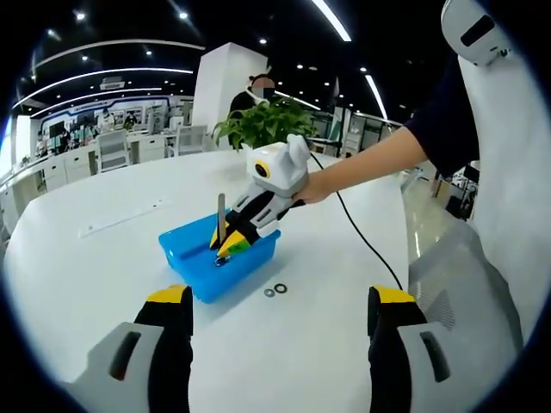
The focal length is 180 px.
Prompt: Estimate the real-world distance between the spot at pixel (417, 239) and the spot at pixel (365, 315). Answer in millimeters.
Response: My estimate is 2834 mm.

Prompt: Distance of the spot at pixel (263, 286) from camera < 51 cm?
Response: yep

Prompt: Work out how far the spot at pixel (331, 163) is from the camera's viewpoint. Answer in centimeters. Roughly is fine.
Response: Roughly 128 cm.

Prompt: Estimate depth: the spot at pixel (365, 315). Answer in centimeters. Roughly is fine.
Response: 21 cm.

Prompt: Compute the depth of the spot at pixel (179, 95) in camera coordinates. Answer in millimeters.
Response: Close to 4460 mm.

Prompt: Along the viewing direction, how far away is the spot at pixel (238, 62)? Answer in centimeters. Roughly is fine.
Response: It's roughly 254 cm from the lens.

